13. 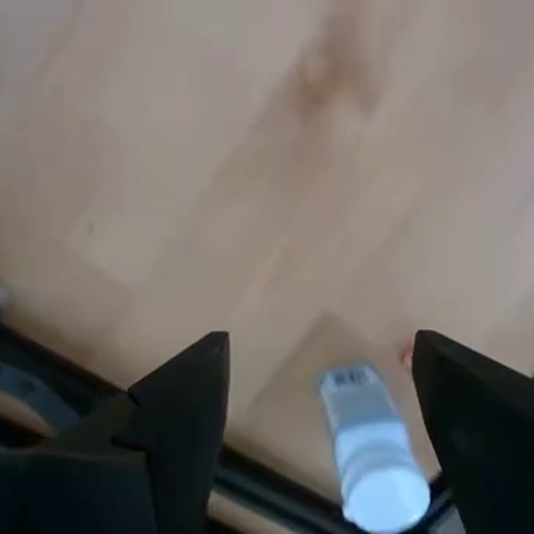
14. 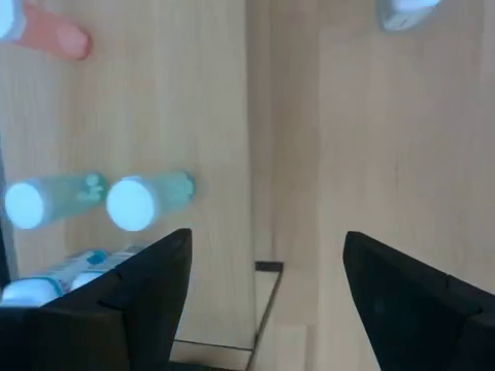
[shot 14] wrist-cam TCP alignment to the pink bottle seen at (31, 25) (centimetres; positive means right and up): [-12.3, 7.7]
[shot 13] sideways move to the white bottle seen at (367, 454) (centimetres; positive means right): 3.4
